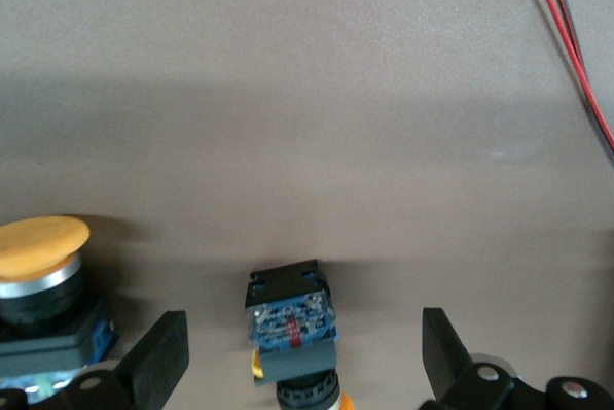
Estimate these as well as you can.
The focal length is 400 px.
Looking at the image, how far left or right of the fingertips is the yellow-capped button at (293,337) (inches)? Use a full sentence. Measured left/right from the fingertips, the yellow-capped button at (293,337) sits 0.2 inches left.
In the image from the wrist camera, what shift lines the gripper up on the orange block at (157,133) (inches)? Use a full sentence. I'd need a view that shows the orange block, and this one doesn't.
